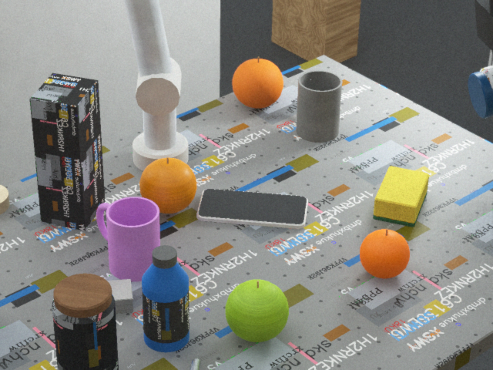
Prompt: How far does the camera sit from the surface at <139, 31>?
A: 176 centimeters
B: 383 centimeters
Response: A

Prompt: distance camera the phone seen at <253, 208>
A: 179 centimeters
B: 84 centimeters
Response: A

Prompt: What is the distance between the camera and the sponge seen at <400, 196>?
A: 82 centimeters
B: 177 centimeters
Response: B

